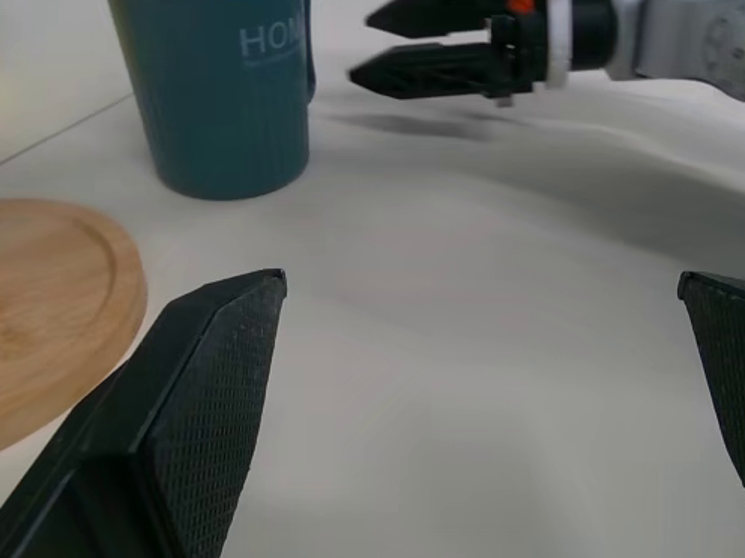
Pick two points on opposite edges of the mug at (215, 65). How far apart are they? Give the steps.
Real span ≈ 7.9 cm
Opposite edges: (134, 89), (310, 38)
Apparent span = √((310 − 134)² + (89 − 38)²) = 183 px
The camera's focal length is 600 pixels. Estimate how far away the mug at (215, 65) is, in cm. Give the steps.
Depth = focal length × real span ÷ apparent span = 600 × 7.9 ÷ 183 = 25.9 cm
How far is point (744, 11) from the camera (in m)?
0.284
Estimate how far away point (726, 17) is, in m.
0.290
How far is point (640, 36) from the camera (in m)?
0.317
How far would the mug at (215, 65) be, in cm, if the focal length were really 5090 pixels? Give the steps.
Depth = focal length × real span ÷ apparent span = 5090 × 7.9 ÷ 183 = 219.7 cm
